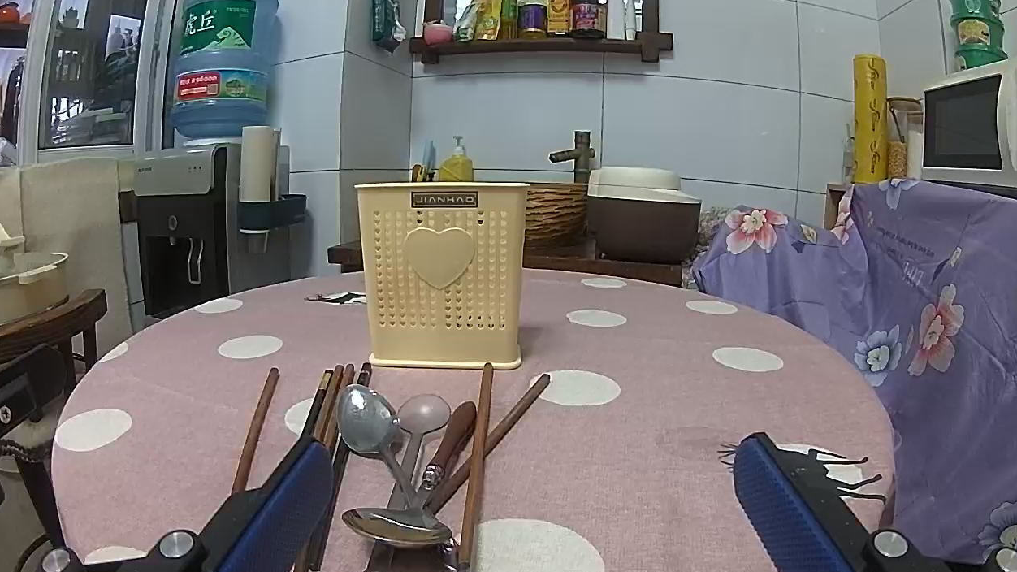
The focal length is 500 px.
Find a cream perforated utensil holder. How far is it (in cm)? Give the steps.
Pixel: (442, 250)
Edges: (365, 275), (521, 275)
Apparent span = 521 - 365 = 156 px
Physical span ~ 13.0 cm
Depth = focal length * physical span / apparent span = 500 * 13.0 / 156 = 41.7 cm
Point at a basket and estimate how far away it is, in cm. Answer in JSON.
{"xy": [555, 205], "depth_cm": 106.8}
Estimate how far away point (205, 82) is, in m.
0.88
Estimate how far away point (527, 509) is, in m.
0.24
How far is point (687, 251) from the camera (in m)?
0.98
